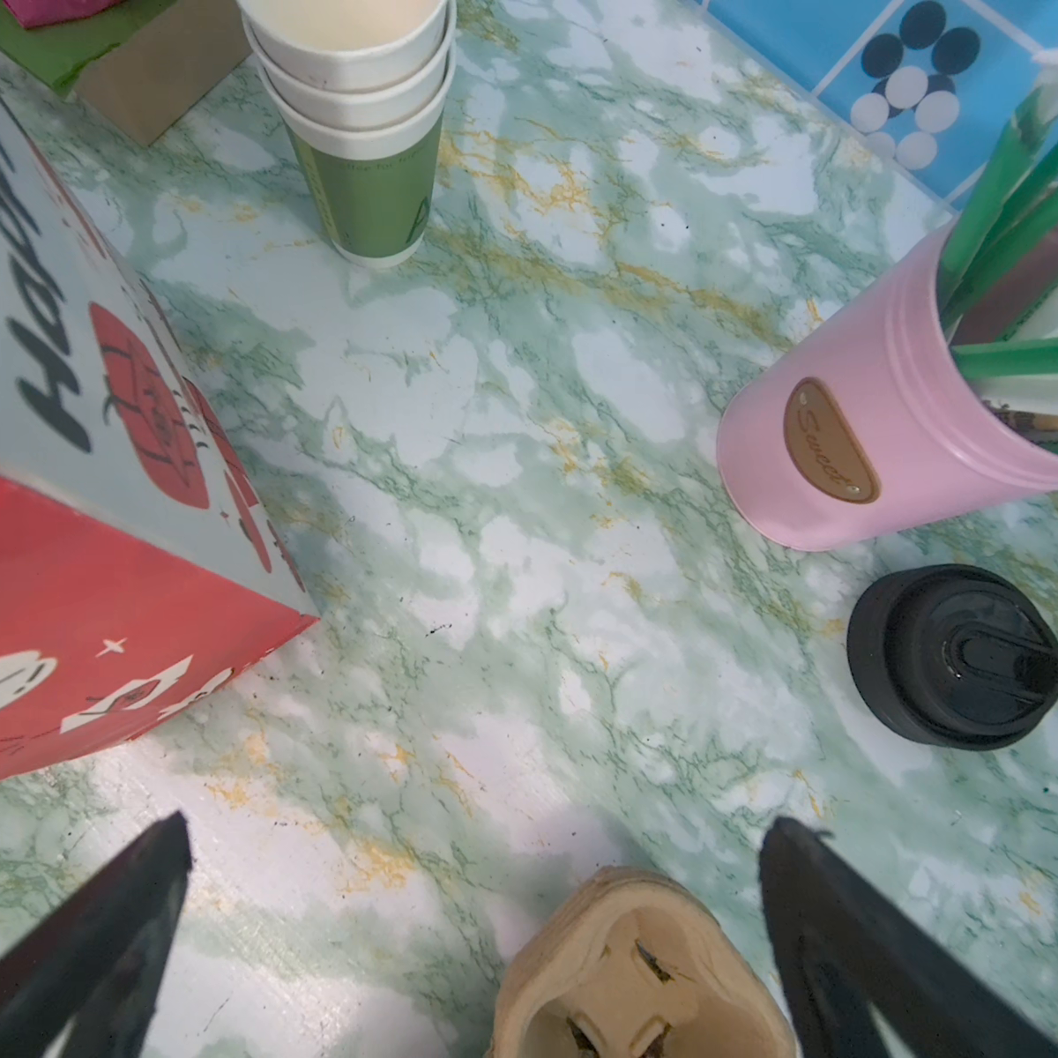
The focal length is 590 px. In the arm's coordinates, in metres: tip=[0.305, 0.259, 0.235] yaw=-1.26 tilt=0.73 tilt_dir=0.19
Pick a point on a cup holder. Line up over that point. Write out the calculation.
Cup holder: pixel (631, 972)
Where the gripper would land: (412, 736)
Error right in the picture: about 0.102 m
Error up in the picture: about -0.094 m
Picture right, in the arm's axes = (cos(yaw), sin(yaw)) = (cos(-1.26), sin(-1.26)) = (0.306, -0.952)
Picture up, in the arm's axes = (-sin(yaw), cos(yaw)) = (0.952, 0.306)
Move = error right * picture right + error up * picture up = 0.102 * (0.306, -0.952) + (-0.094) * (0.952, 0.306) = (-0.058, -0.126) m
Goal = tip + move = (0.305, 0.259) + (-0.058, -0.126) = (0.247, 0.133) m
Distance to move = sqrt((-0.058)^2 + (-0.126)^2) = 0.139 m
Lined up to begin with (within 0.02 m)? 0.139 >= 0.02, so no
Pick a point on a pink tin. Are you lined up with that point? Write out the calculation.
Pink tin: pixel (861, 458)
Where the gripper would land: (412, 736)
Error right in the picture: about 0.183 m
Error up in the picture: about 0.113 m
Picture right, in the arm's axes = (cos(yaw), sin(yaw)) = (cos(-1.26), sin(-1.26)) = (0.306, -0.952)
Picture up, in the arm's axes = (-sin(yaw), cos(yaw)) = (0.952, 0.306)
Move = error right * picture right + error up * picture up = 0.183 * (0.306, -0.952) + 0.113 * (0.952, 0.306) = (0.164, -0.140) m
Goal = tip + move = (0.305, 0.259) + (0.164, -0.140) = (0.469, 0.119) m
Distance to move = sqrt(0.164^2 + (-0.140)^2) = 0.216 m
Lined up (within 0.02 m)? 0.216 >= 0.02, so no
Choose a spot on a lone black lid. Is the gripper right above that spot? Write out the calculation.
Lone black lid: pixel (957, 656)
Where the gripper would land: (412, 736)
Error right in the picture: about 0.276 m
Error up in the picture: about 0.041 m
Picture right, in the arm's axes = (cos(yaw), sin(yaw)) = (cos(-1.26), sin(-1.26)) = (0.306, -0.952)
Picture up, in the arm's axes = (-sin(yaw), cos(yaw)) = (0.952, 0.306)
Move = error right * picture right + error up * picture up = 0.276 * (0.306, -0.952) + 0.041 * (0.952, 0.306) = (0.123, -0.250) m
Goal = tip + move = (0.305, 0.259) + (0.123, -0.250) = (0.428, 0.009) m
Distance to move = sqrt(0.123^2 + (-0.250)^2) = 0.279 m
Lined up (within 0.02 m)? 0.279 >= 0.02, so no
